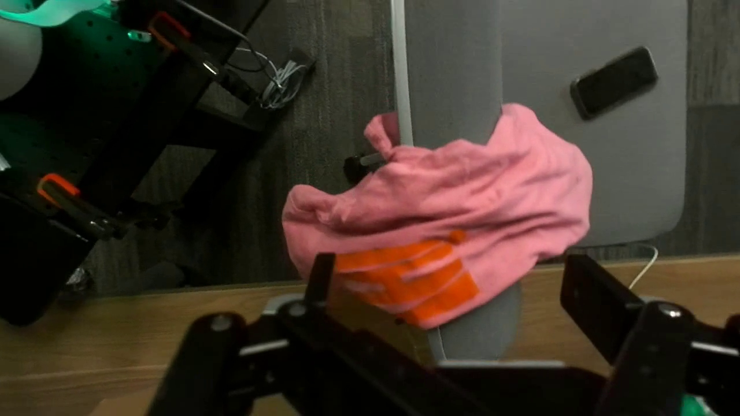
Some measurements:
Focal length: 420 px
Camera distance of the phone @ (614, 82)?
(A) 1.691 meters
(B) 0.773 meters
B

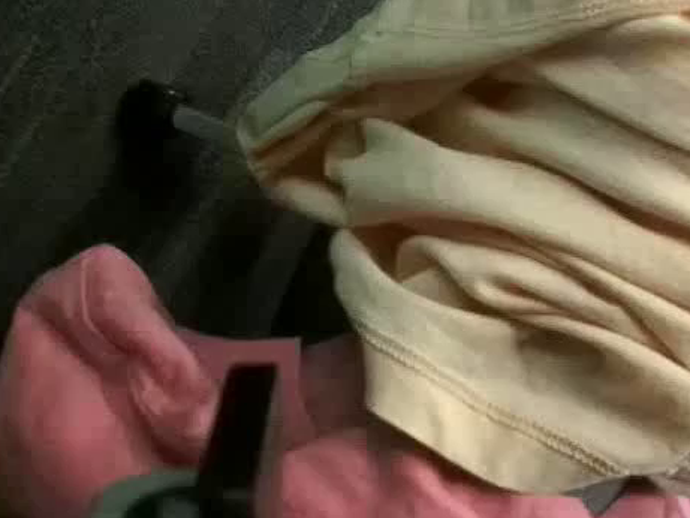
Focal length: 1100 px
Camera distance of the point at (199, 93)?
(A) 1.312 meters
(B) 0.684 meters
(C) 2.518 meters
A

